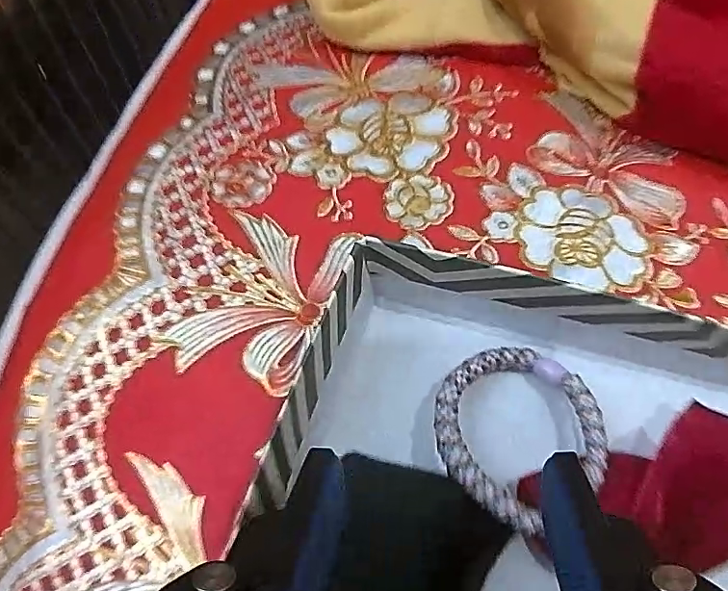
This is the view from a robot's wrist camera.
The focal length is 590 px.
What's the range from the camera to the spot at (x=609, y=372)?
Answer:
0.189 m
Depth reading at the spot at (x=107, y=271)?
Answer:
0.232 m
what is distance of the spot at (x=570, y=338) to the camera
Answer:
0.189 m
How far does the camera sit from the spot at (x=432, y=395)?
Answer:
0.192 m
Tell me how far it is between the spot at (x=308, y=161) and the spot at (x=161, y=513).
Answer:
0.151 m
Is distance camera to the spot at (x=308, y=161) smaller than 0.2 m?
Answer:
nope
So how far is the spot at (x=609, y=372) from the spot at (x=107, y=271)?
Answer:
0.199 m
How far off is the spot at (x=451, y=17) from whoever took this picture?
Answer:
0.264 m
